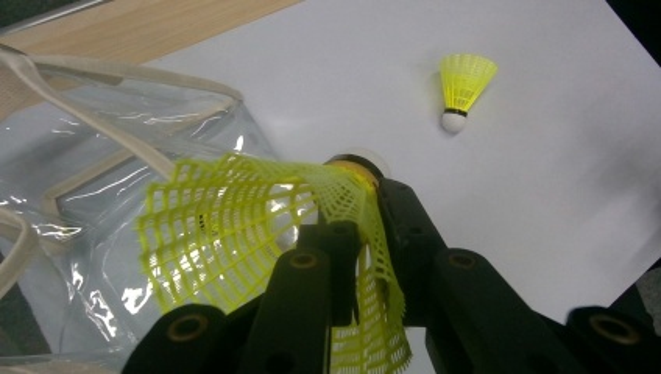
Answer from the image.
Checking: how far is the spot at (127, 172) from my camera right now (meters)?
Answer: ~0.323 meters.
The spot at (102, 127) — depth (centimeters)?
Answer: ~15.9 centimeters.
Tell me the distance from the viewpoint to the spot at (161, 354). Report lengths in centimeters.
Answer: ~5.2 centimeters.
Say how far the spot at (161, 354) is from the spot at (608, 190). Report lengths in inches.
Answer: ~21.0 inches.
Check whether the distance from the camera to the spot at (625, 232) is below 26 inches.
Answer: Yep.
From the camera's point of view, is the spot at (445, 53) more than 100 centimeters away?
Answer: Nope.
